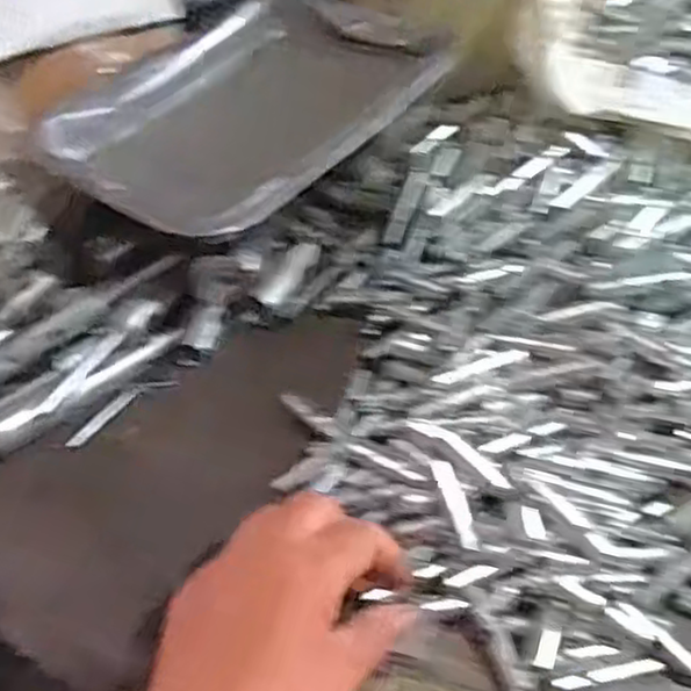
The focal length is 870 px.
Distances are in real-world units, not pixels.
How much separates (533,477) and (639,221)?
0.542 ft

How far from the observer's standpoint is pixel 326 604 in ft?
1.153

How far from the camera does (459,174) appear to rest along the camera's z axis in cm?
58.6

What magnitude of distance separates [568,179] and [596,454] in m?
0.196

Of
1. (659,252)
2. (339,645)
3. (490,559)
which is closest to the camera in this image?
(339,645)

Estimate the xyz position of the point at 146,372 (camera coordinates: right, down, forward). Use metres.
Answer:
(-0.121, 0.017, 0.526)

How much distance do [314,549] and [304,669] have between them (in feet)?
0.157

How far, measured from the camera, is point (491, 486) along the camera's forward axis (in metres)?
0.433

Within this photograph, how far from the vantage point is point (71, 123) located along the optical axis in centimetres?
56.3

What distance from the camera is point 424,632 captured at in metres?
0.417

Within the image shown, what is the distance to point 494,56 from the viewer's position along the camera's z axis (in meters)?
0.707

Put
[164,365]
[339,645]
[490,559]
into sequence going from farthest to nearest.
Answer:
1. [164,365]
2. [490,559]
3. [339,645]

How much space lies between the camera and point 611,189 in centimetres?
52.7

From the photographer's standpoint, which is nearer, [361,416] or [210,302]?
[361,416]

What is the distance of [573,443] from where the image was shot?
436mm

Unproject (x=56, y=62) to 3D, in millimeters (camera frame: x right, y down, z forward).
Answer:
(-200, -195, 612)

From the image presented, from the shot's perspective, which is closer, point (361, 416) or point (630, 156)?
point (361, 416)

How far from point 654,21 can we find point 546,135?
0.266 meters

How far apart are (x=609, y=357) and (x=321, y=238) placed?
232 millimetres

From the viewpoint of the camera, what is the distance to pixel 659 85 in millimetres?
676

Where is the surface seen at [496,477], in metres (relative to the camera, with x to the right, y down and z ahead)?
(0.076, 0.067, 0.434)
